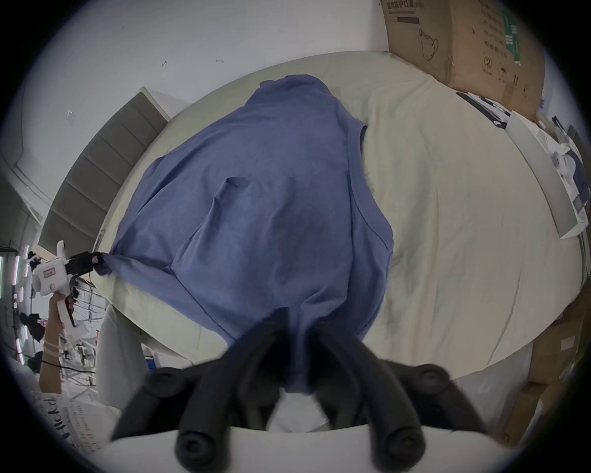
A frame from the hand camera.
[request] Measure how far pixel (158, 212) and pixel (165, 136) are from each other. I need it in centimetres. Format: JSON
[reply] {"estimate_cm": 66.8}
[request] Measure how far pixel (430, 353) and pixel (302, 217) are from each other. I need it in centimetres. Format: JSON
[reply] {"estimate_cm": 18.6}
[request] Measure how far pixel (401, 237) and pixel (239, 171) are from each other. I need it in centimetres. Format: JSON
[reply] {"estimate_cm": 22.7}
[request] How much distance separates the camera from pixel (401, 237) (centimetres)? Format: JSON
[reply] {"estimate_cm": 14.8}
